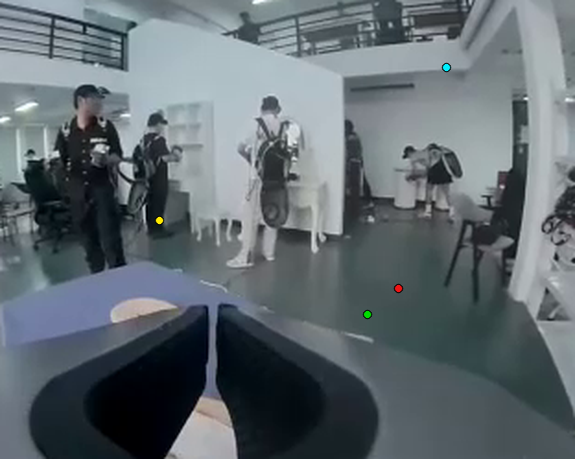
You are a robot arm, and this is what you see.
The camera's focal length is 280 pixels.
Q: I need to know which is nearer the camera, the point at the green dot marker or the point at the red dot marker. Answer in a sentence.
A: Between the point at the green dot marker and the point at the red dot marker, the one more in the foreground is the point at the green dot marker.
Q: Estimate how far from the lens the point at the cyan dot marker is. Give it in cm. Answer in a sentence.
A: The point at the cyan dot marker sits 368 cm from the camera.
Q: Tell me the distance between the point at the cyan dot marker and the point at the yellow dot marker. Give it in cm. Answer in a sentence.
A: The straight-line distance between the point at the cyan dot marker and the point at the yellow dot marker is 481 cm.
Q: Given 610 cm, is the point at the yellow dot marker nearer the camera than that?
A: yes
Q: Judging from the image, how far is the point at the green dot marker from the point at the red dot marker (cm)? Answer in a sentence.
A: Taking depth into account, the point at the green dot marker and the point at the red dot marker are 53 cm apart.
